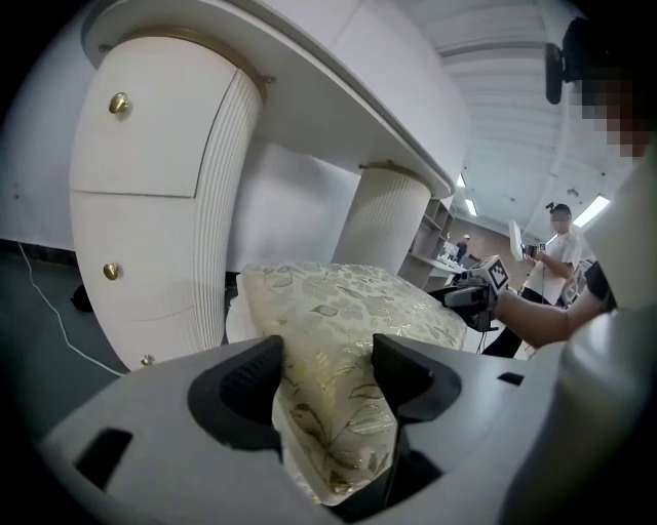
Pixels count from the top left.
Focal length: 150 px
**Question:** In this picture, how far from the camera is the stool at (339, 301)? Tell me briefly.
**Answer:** Estimated at 13.1 centimeters.

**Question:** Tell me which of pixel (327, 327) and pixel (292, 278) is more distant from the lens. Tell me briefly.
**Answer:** That would be pixel (292, 278).

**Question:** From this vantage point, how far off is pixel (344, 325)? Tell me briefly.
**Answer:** I'd say 11.7 centimeters.

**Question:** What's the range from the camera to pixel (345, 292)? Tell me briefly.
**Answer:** Maybe 14.0 centimeters.

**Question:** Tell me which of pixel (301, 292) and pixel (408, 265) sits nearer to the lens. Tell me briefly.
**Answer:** The closer one is pixel (301, 292).

